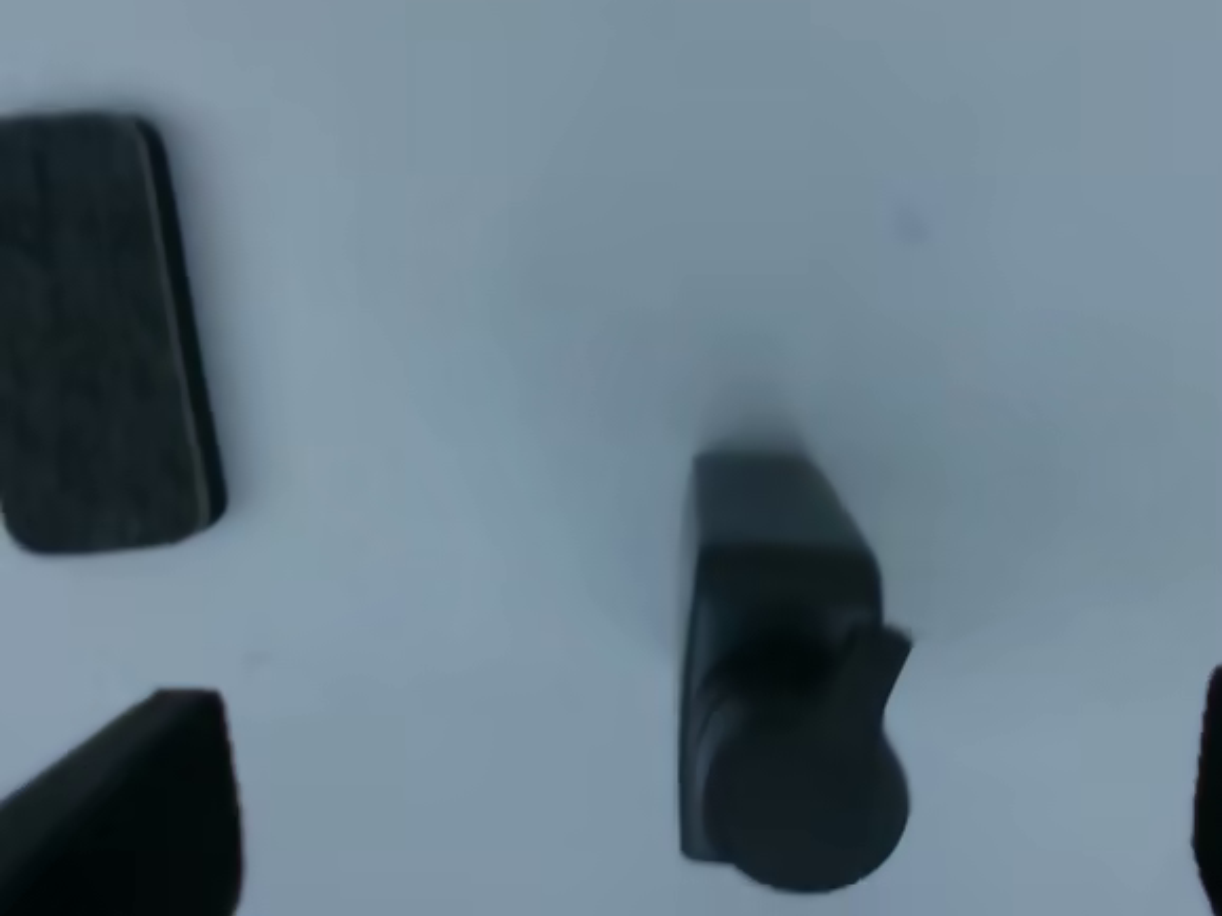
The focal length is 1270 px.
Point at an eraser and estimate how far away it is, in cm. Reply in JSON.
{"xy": [96, 326], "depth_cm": 30.3}
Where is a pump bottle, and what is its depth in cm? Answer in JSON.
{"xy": [784, 684], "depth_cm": 20.1}
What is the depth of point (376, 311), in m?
0.318
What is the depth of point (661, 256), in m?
0.318
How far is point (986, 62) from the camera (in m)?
0.315
